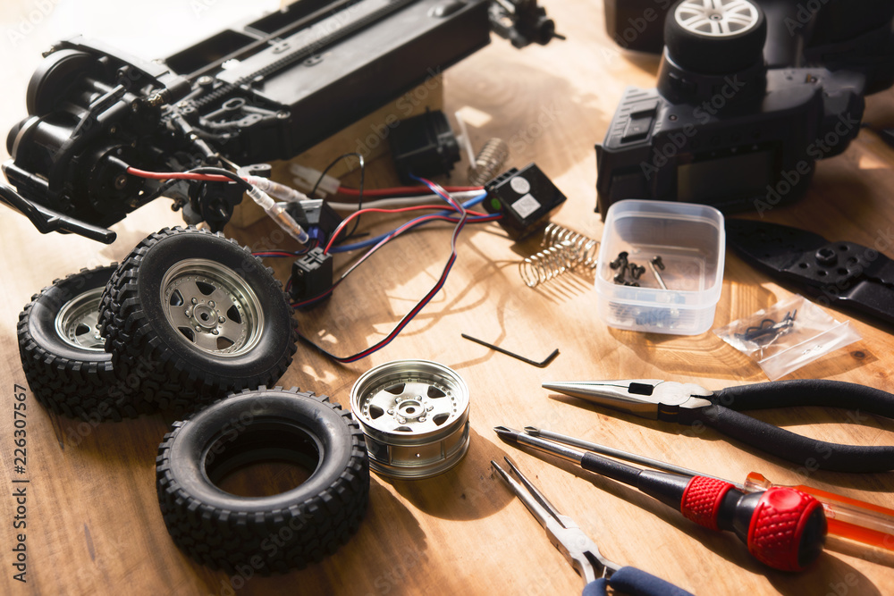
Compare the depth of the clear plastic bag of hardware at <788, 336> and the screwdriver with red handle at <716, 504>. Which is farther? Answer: the clear plastic bag of hardware
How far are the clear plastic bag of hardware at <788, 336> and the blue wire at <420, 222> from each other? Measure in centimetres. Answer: 20.5 cm
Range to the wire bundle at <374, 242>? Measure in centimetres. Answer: 62.0 cm
